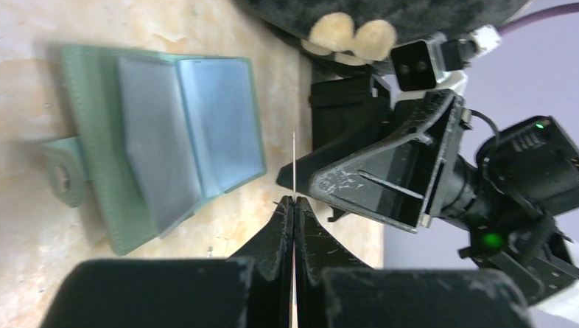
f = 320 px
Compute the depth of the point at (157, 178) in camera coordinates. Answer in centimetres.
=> About 17.2 cm from the camera.
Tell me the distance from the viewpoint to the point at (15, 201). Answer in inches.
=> It's roughly 5.3 in from the lens.
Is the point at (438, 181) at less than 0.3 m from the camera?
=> Yes
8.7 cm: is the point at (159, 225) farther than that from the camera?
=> Yes
